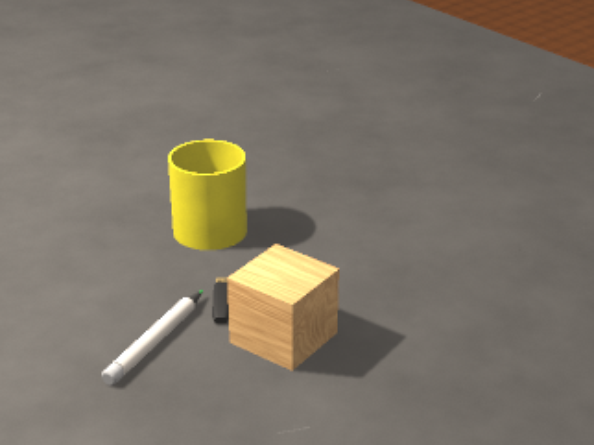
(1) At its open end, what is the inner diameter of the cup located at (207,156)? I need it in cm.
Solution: 4.5
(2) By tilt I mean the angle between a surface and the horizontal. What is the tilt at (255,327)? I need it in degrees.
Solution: 90
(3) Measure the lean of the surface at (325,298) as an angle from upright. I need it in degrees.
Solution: 0
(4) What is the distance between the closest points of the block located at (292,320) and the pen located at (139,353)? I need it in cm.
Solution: 3.3
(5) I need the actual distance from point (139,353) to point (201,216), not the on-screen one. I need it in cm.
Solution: 12.2
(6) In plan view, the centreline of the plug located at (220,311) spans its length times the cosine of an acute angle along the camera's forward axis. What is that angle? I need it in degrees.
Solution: 2
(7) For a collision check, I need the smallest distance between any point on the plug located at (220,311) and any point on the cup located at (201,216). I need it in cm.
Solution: 3.9
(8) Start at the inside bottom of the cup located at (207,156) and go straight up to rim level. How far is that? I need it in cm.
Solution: 4.7
